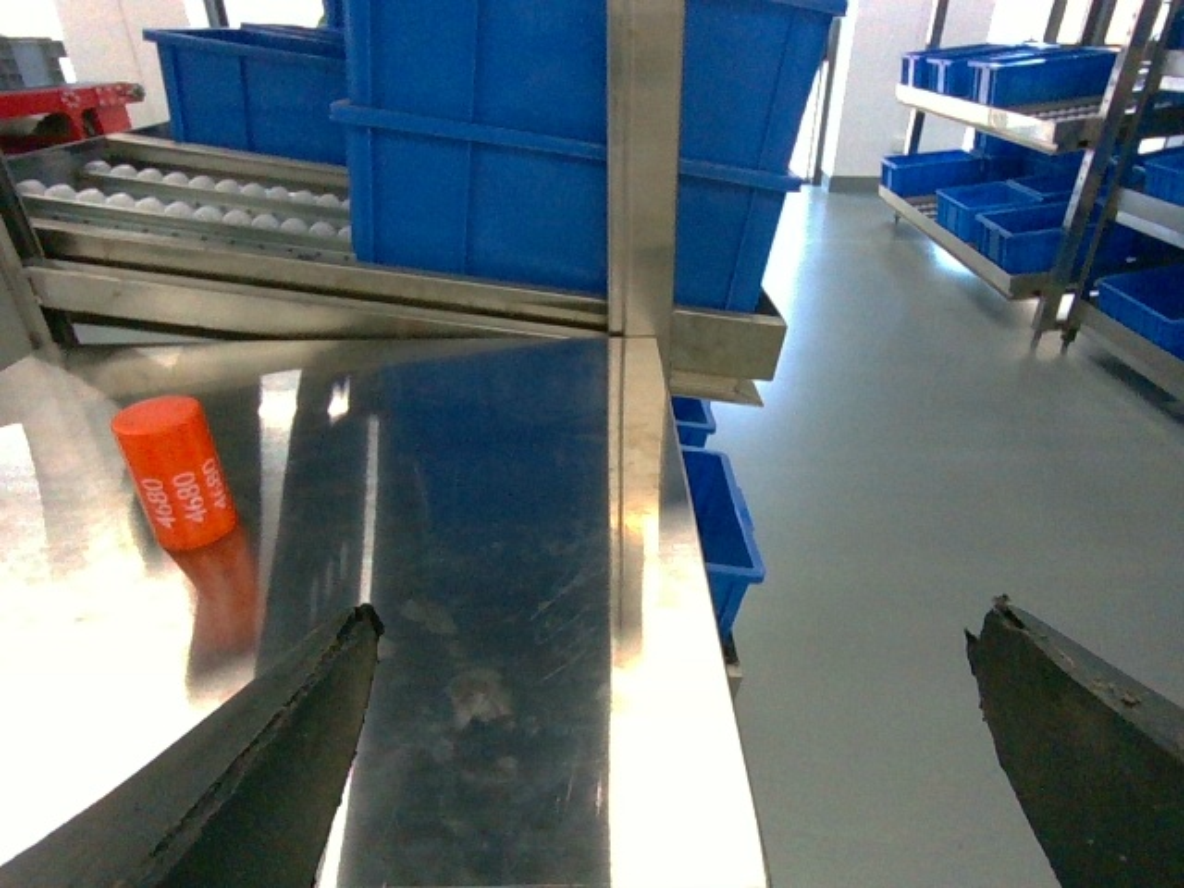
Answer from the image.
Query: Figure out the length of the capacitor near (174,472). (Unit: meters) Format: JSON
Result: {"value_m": 0.095}
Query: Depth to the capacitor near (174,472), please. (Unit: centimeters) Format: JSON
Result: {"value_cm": 42.5}
